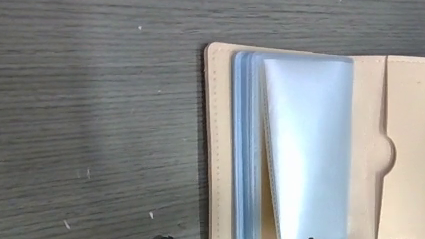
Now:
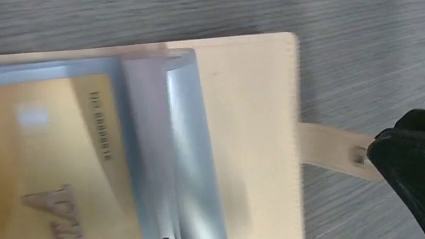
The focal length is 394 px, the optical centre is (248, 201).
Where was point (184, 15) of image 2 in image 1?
[392, 41]
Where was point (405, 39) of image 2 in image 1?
out of view
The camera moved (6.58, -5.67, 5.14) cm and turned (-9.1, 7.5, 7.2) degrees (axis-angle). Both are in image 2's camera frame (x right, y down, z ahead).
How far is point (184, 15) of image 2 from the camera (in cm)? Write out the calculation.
Match in image 1: (392, 41)
Lens distortion: small
Without the rotation = (392, 41) rotated by (9.1, -7.5, -7.2) degrees = (320, -45)
Parallax in x = 320 − 184 = 136 px
Pixels from centre = 320 − 248 = 72 px
Depth = (focal length × move right − pixels from centre × move ahead) / parallax = (394 × 6.58 − 72 × 5.14) / 136 = (2592.52 − 370.08) / 136 = 2222.44 / 136 = 16.3 cm
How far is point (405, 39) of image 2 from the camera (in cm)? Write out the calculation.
Match in image 1: out of view, so can't triangulate
Depth ≈ 25.4 cm
